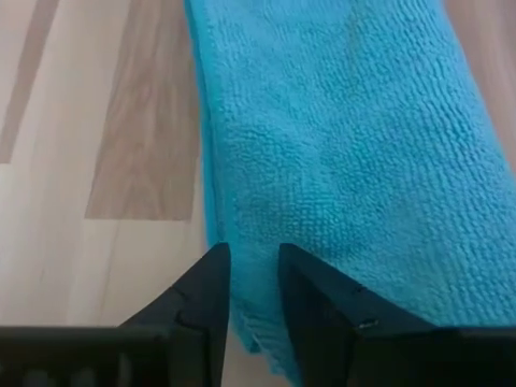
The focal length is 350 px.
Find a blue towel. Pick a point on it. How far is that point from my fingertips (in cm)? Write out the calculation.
Where the fingertips would meet: pixel (253, 254), depth ≈ 10.9 cm
Blue towel: pixel (359, 172), depth ≈ 12.7 cm
Ahead = object depth - fingertip depth = 12.7 - 10.9 = 1.8 cm
Right of the fingertips ≈ 4.1 cm
Down from the fingertips ≈ -2.7 cm
Distance = √(ahead² + right² + down²) = √(1.8² + 4.1² + (-2.7)²) = 5.2 cm
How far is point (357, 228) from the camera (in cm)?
11.9
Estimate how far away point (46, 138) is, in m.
0.165
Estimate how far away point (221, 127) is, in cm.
13.6
